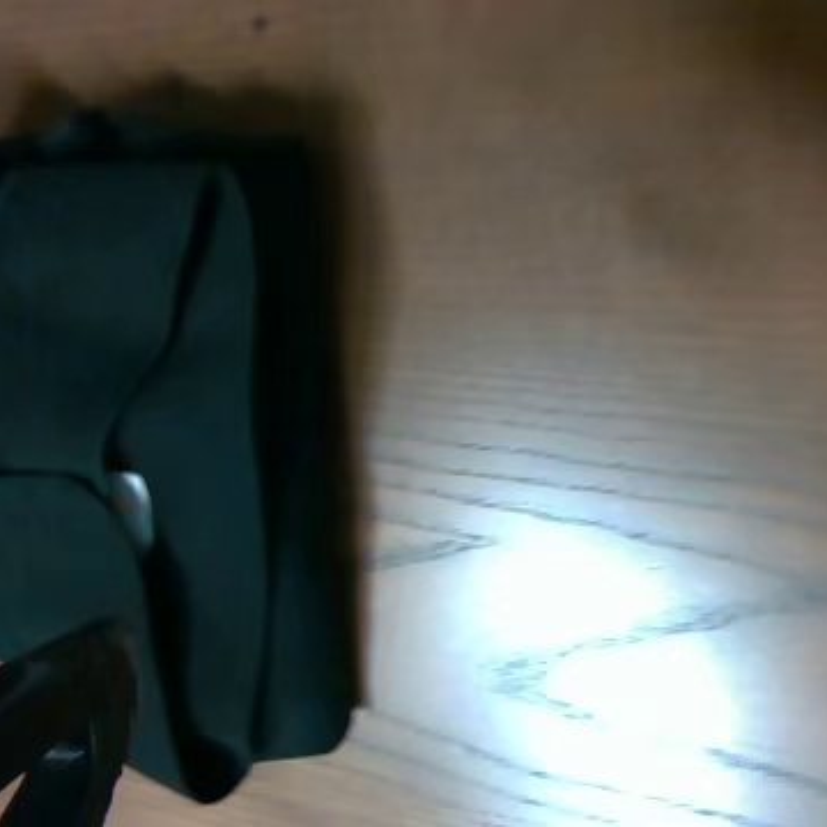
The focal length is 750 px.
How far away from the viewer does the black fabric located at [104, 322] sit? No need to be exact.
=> approx. 22 cm
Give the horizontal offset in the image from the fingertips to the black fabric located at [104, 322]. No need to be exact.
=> left by 12 cm
